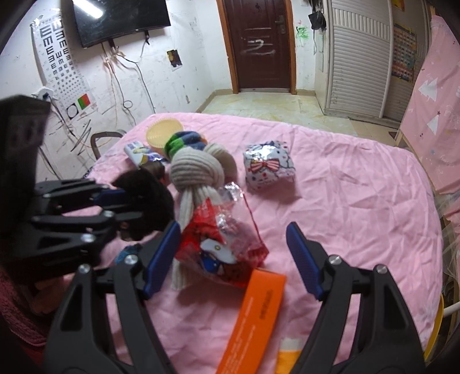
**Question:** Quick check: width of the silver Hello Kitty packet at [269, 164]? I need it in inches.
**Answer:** 2.0 inches

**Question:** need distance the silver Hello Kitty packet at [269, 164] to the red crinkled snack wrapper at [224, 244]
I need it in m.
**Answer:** 0.095 meters

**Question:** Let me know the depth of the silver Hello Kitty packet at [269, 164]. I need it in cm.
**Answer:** 17.3 centimeters

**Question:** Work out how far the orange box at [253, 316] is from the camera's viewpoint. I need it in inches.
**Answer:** 3.5 inches

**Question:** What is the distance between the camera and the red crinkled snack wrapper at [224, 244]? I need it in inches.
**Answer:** 4.4 inches

